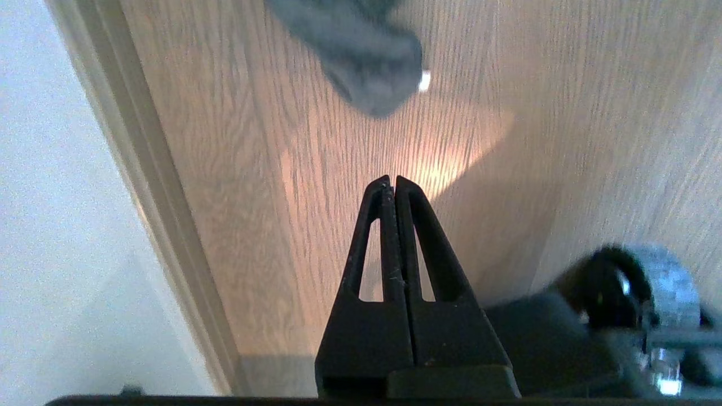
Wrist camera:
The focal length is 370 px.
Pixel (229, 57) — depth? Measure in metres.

Around 0.381 m.

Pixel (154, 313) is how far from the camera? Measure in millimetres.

Around 454 mm.

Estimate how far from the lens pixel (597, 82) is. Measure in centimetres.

Around 39.2 cm.

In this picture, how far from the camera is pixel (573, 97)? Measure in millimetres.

Around 403 mm.

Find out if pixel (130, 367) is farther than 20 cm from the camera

Yes.

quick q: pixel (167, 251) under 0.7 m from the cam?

Yes.

